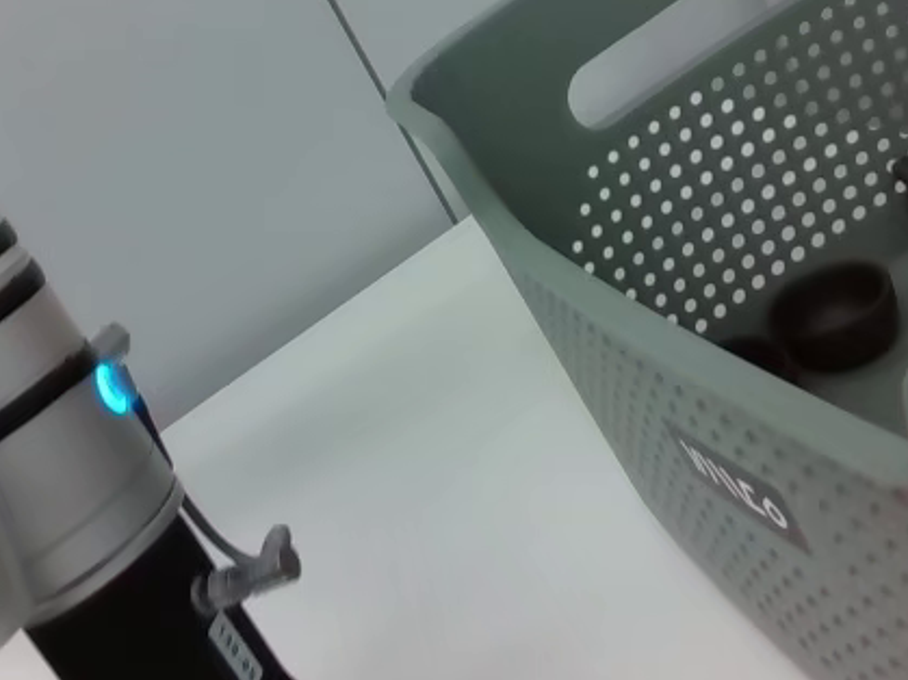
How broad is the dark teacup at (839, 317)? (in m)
Around 0.05 m across.
